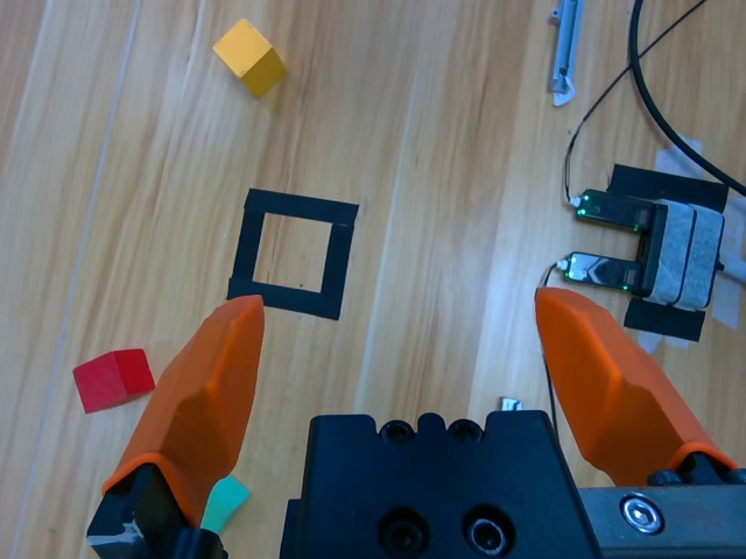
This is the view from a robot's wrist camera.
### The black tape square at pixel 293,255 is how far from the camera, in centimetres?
About 40.3 cm.

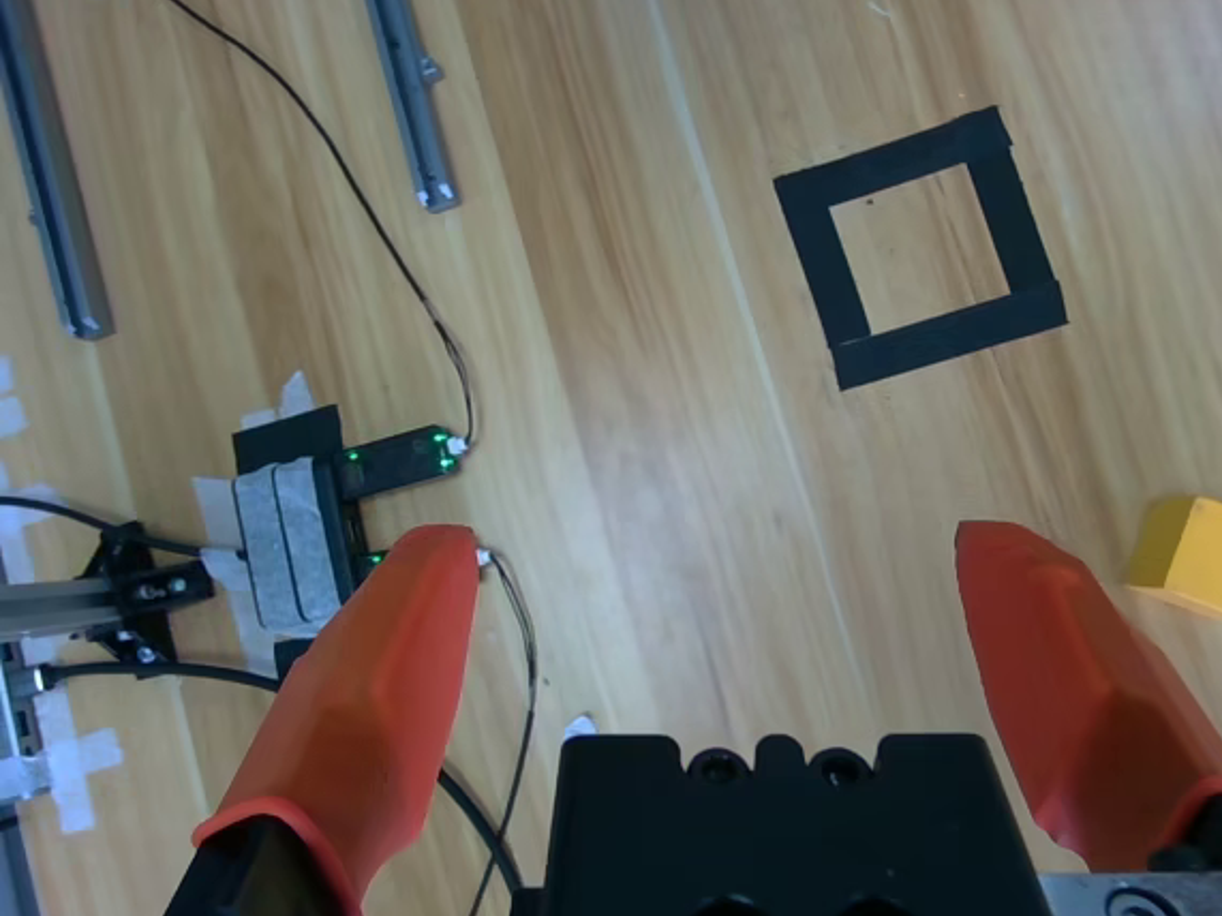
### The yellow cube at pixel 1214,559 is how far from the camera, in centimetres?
About 31.6 cm.

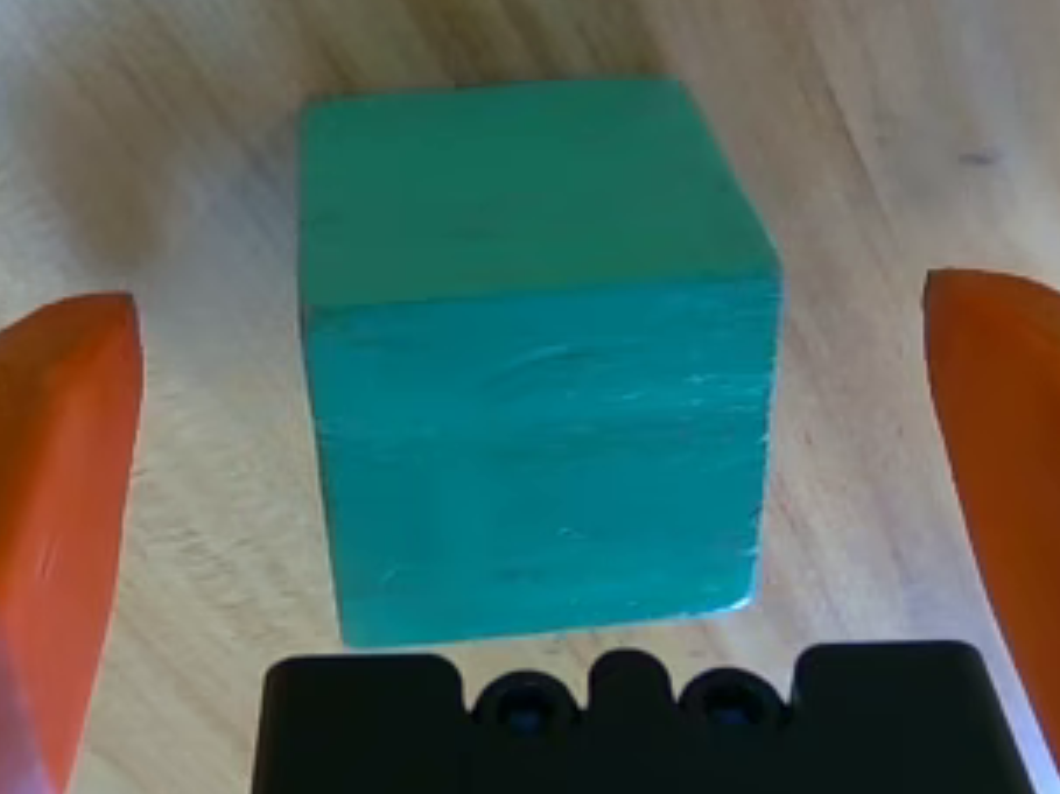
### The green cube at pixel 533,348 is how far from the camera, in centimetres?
About 11.5 cm.

